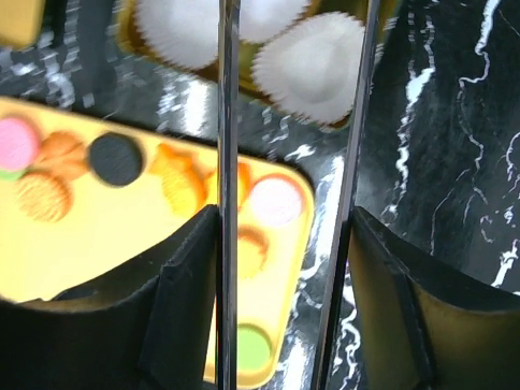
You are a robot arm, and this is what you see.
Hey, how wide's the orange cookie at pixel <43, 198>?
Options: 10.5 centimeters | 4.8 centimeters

4.8 centimeters

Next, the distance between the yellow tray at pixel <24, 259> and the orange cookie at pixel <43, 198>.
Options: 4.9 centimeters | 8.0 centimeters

8.0 centimeters

